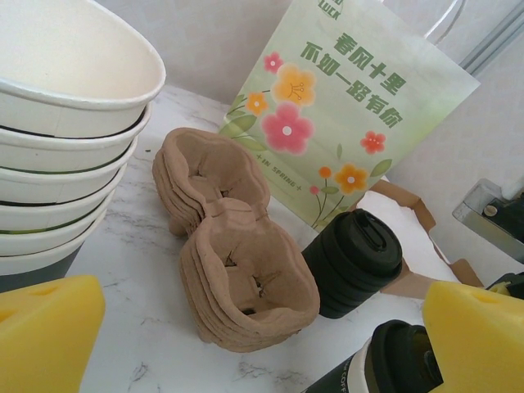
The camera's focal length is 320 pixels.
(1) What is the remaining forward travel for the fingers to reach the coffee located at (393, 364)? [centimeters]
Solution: To be level with the coffee located at (393, 364), the gripper must still advance 4.4 centimeters.
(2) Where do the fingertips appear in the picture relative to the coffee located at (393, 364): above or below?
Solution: In the picture, the fingertips are above the coffee located at (393, 364).
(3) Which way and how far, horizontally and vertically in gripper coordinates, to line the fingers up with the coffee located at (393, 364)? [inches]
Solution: The sideways and vertical offset from the gripper's axis to the coffee located at (393, 364) is 2.9 inches right and 4.0 inches down.
